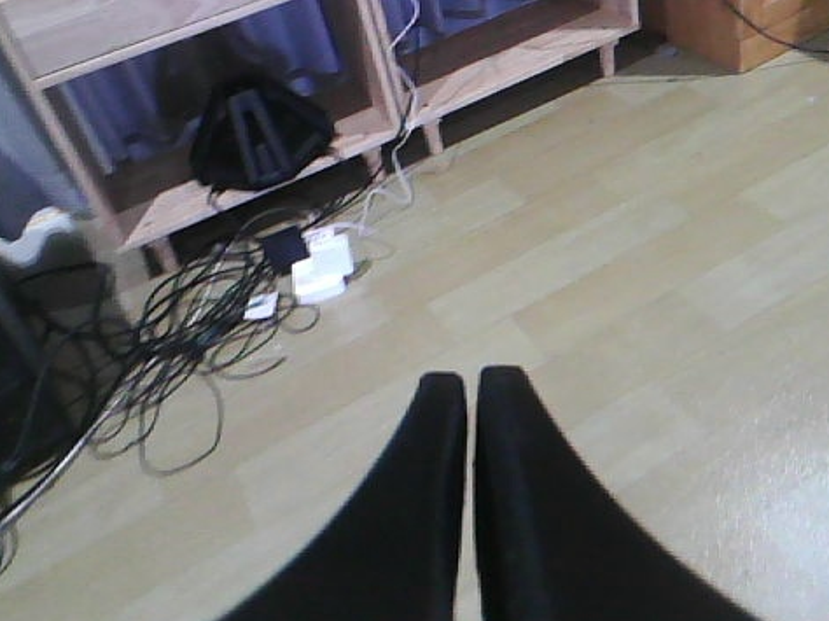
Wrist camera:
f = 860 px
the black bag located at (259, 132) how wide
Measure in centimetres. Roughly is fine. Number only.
23
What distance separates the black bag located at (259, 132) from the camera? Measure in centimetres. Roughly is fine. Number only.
169
